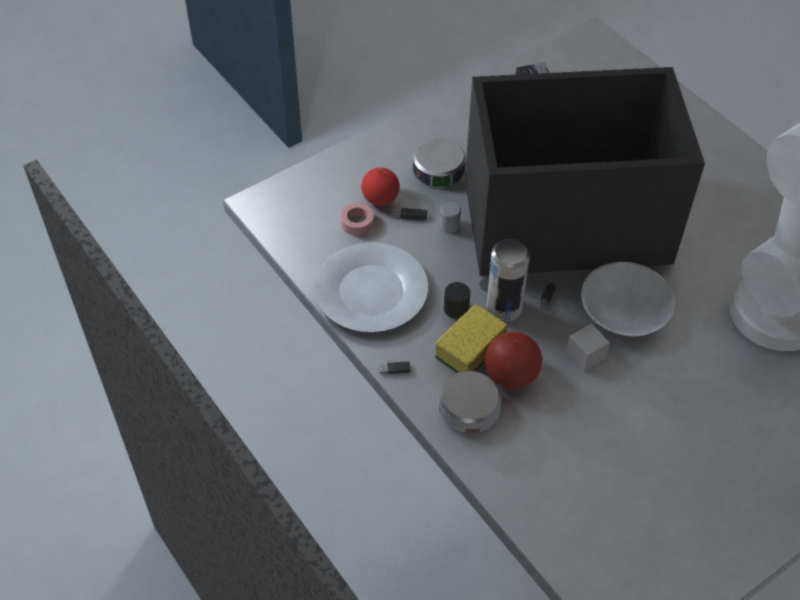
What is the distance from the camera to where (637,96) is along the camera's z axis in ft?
5.666

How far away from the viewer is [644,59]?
2044 mm

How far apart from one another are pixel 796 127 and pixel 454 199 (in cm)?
57.6

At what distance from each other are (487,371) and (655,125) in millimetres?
478

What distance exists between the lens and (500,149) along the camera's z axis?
179.4 cm

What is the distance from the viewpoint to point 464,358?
1599 millimetres

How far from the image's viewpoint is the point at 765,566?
145.3 centimetres

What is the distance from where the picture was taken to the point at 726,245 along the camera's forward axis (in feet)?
5.837

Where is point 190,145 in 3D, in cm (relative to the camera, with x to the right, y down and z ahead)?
(-56.8, -41.9, 310.4)

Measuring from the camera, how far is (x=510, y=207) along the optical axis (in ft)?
5.319

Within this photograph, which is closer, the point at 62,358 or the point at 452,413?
the point at 452,413

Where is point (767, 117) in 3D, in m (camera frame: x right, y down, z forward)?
(1.022, -0.507, 3.184)

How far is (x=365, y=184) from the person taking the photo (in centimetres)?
179.2

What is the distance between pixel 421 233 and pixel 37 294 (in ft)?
4.458

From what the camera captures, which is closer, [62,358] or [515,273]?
[515,273]

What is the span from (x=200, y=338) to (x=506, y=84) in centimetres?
127.0

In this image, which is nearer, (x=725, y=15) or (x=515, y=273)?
(x=515, y=273)
